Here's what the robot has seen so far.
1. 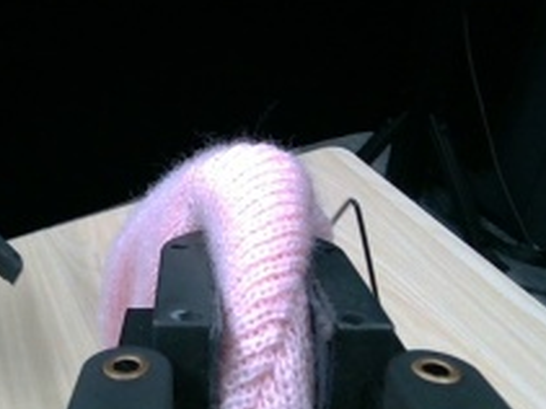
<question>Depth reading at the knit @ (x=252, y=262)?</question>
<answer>Roughly 8.9cm.</answer>
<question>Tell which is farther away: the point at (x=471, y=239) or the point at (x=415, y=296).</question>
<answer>The point at (x=471, y=239).</answer>
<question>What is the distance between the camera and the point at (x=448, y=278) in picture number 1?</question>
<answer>Roughly 55.9cm.</answer>
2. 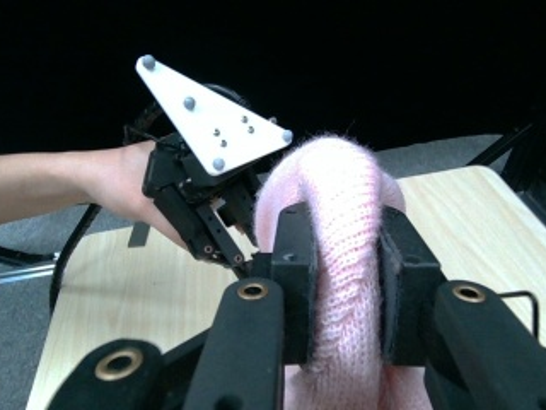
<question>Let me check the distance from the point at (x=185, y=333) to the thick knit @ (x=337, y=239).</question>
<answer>Roughly 34.9cm.</answer>
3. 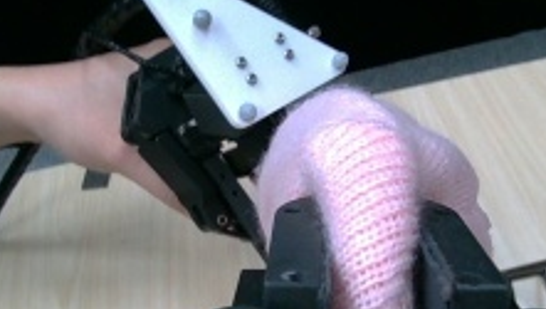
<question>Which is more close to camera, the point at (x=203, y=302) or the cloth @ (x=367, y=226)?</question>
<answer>The cloth @ (x=367, y=226).</answer>
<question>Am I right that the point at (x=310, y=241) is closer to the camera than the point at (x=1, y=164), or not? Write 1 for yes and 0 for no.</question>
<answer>1</answer>
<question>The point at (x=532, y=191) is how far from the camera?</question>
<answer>Roughly 37.6cm.</answer>
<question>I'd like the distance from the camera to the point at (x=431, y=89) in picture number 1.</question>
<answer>Roughly 156.1cm.</answer>
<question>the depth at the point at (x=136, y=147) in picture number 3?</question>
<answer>Roughly 25.1cm.</answer>
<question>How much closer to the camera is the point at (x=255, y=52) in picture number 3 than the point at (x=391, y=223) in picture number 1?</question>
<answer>41.3cm.</answer>
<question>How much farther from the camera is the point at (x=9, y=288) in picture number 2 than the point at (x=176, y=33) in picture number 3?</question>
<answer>111.4cm.</answer>
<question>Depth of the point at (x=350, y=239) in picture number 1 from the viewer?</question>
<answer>Roughly 59.8cm.</answer>
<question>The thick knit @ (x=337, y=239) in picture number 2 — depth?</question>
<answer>Roughly 8.6cm.</answer>
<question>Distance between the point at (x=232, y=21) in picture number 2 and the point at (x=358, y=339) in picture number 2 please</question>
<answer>Roughly 101.5cm.</answer>
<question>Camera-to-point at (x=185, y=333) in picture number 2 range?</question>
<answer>Roughly 39.4cm.</answer>
